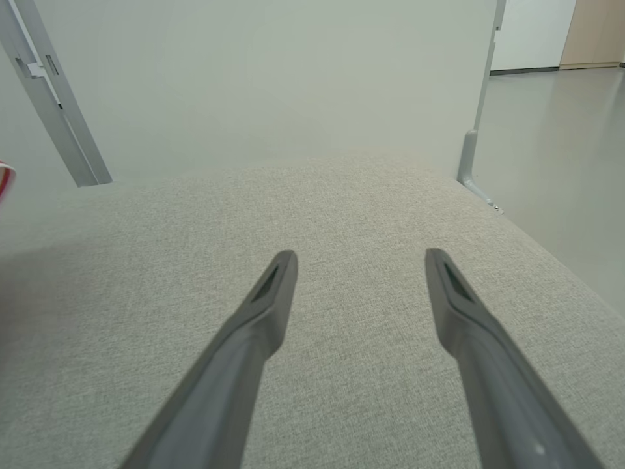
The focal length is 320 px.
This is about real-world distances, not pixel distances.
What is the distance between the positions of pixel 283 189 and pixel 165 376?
239 mm

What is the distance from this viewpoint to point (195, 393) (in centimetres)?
6.3

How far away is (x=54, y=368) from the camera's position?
0.706ft

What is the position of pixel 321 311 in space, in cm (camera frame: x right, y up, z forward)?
(0.7, -5.6, 23.6)

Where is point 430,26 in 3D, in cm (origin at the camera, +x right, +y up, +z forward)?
(28.2, 50.0, 73.5)

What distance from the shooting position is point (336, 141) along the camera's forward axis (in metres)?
0.84

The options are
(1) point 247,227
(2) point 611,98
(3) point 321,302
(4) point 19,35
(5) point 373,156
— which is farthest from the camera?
(2) point 611,98

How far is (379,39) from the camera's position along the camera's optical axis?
72.9 cm

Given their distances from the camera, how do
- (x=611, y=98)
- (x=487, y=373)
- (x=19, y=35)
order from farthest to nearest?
(x=611, y=98)
(x=19, y=35)
(x=487, y=373)

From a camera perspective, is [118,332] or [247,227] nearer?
[118,332]

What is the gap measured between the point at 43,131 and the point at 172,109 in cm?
25.5

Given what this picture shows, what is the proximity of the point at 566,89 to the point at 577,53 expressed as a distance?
93.1cm

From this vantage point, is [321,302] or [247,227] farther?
[247,227]

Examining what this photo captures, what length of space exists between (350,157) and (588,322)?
35.2cm

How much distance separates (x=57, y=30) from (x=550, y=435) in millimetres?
857

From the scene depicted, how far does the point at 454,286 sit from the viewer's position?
0.297ft

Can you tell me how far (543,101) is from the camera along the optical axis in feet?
6.98

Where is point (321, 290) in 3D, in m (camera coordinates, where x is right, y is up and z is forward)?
(0.007, -0.044, 0.251)

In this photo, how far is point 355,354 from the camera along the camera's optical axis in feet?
0.68

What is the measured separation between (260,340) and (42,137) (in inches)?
33.62

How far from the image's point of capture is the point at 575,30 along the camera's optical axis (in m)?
2.72

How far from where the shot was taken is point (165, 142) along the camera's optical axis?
0.76 metres

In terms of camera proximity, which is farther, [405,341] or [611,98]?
[611,98]
